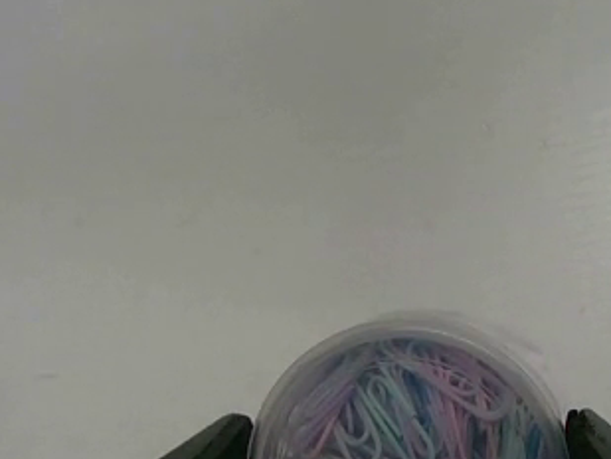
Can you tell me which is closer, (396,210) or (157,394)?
(396,210)

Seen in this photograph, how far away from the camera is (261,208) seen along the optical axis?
0.300 m

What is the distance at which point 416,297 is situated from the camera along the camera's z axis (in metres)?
0.269

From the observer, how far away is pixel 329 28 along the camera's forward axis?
297 mm

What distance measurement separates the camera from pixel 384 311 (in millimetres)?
273

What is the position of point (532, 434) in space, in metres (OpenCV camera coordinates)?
(0.042, 0.038, 0.139)

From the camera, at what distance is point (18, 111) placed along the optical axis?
0.356 metres

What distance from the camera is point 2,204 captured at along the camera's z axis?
35.4 centimetres

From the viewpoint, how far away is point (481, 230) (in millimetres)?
262

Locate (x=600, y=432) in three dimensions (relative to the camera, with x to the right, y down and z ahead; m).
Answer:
(0.048, 0.033, 0.119)

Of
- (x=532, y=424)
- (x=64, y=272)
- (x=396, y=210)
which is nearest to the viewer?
(x=532, y=424)

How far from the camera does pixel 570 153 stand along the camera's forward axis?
252 millimetres

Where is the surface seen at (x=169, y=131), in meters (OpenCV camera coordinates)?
(-0.051, -0.037, 0.322)

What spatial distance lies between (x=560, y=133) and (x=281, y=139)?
0.103 m

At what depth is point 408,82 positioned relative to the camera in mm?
281

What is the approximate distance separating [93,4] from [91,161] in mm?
64

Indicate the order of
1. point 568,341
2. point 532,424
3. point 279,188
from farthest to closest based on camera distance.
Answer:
point 279,188 → point 568,341 → point 532,424

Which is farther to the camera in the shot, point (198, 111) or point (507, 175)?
point (198, 111)

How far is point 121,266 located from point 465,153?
0.144m

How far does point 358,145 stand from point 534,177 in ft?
0.213

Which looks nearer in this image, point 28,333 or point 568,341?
point 568,341

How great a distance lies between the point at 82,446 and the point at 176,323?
66 millimetres

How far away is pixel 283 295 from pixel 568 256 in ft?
0.342
